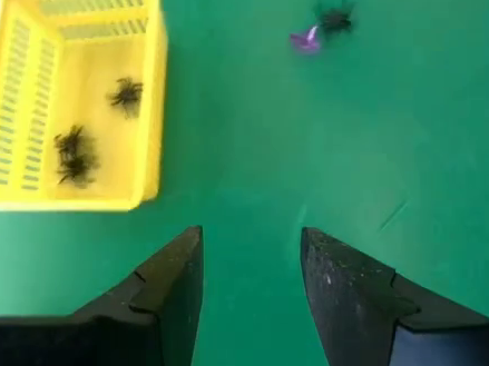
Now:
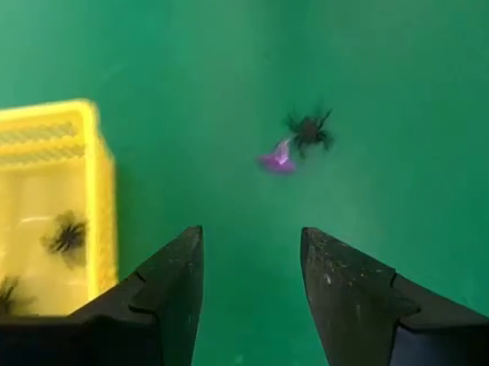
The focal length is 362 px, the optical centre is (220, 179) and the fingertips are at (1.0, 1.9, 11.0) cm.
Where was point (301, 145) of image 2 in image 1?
[327, 31]
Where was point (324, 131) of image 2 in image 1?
[348, 20]
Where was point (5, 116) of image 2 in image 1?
out of view
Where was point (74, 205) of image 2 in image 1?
[132, 73]
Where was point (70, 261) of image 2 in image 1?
[125, 112]
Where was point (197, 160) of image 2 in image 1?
[237, 41]
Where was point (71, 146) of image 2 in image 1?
[137, 18]
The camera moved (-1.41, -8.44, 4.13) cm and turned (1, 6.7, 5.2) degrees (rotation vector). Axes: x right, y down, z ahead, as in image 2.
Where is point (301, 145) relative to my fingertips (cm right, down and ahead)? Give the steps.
Same point in image 1: (327, 31)
Lens distortion: small
Corrected for the turn = (327, 31) rotated by (-1, -6.7, -5.2) degrees = (269, 35)
Parallax in y = 35 - 145 = -110 px
Pixels from centre = 35 - 179 = -144 px
Depth = (focal length · move down - pixels from centre · move ahead) / parallax = (362 · (-8.44) - (-144) · 4.13) / (-110) = (-3055.28 - (-594.72)) / (-110) = -2460.56 / (-110) = 22.4 cm
Right of the camera = (x - centre x) · depth / focal length = (301 - 220) · 22.4 / 362 = 5.0 cm
Down from the camera = (y - centre y) · depth / focal length = (145 - 179) · 22.4 / 362 = -2.1 cm
From the fingertips = (right, down, depth) - fingertips = (5.0, -2.1, 22.4) - (1.0, 1.9, 11.0) = (4.0, -4.0, 11.4) cm
Would the fingertips close on that exact spot? no
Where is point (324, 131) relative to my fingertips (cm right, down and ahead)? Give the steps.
Same point in image 1: (348, 20)
Lens distortion: small
Corrected for the turn = (348, 20) rotated by (-1, -6.7, -5.2) degrees = (287, 24)
Parallax in y = 24 - 131 = -107 px
Pixels from centre = 24 - 179 = -155 px
Depth = (focal length · move down - pixels from centre · move ahead) / parallax = (362 · (-8.44) - (-155) · 4.13) / (-107) = (-3055.28 - (-640.15)) / (-107) = -2415.13 / (-107) = 22.6 cm
Right of the camera = (x - centre x) · depth / focal length = (324 - 220) · 22.6 / 362 = 6.5 cm
Down from the camera = (y - centre y) · depth / focal length = (131 - 179) · 22.6 / 362 = -3.0 cm
From the fingertips = (right, down, depth) - fingertips = (6.5, -3.0, 22.6) - (1.0, 1.9, 11.0) = (5.5, -4.9, 11.6) cm
Would the fingertips close on that exact spot? no
